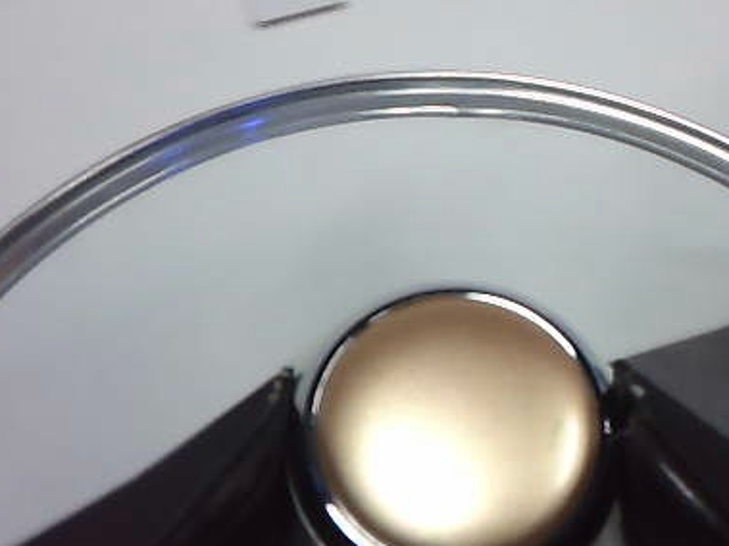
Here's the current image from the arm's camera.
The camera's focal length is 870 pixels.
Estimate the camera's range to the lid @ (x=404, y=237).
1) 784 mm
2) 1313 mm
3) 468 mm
1
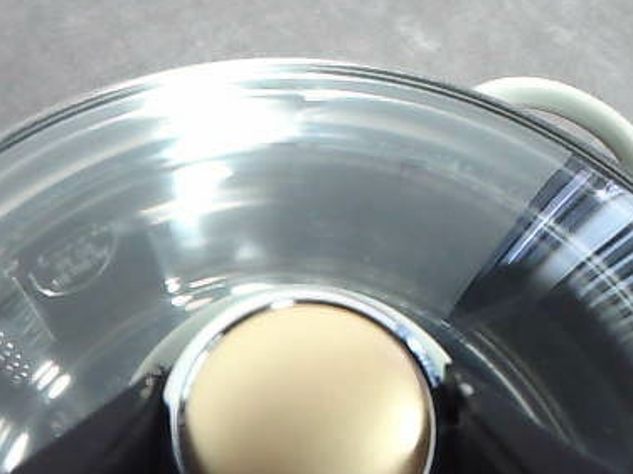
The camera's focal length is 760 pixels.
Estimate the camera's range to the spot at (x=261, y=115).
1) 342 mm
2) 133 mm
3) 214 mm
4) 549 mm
3
